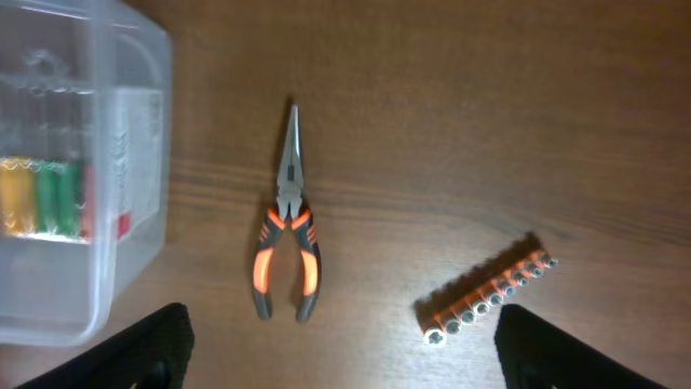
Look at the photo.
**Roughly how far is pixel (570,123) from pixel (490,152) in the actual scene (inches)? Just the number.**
2.5

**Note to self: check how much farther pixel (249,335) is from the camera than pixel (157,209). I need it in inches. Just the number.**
2.0

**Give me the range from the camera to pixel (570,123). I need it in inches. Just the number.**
10.3

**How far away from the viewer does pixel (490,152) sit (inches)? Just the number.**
10.4

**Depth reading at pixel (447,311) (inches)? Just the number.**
11.2

